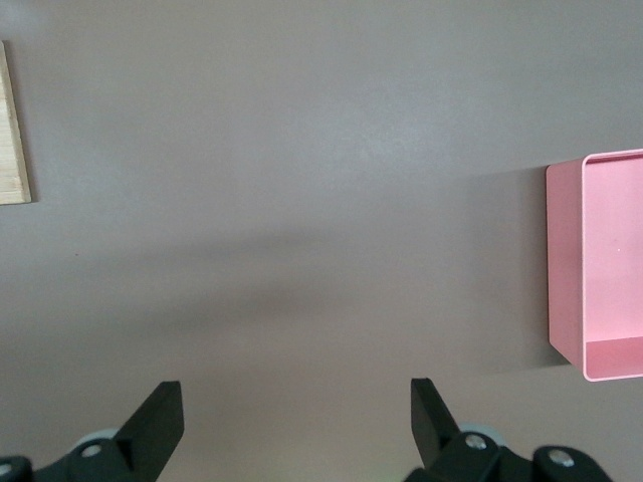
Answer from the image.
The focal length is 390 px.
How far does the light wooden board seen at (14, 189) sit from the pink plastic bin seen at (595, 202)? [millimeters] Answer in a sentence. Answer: The estimated distance from the light wooden board seen at (14, 189) to the pink plastic bin seen at (595, 202) is 902 mm.
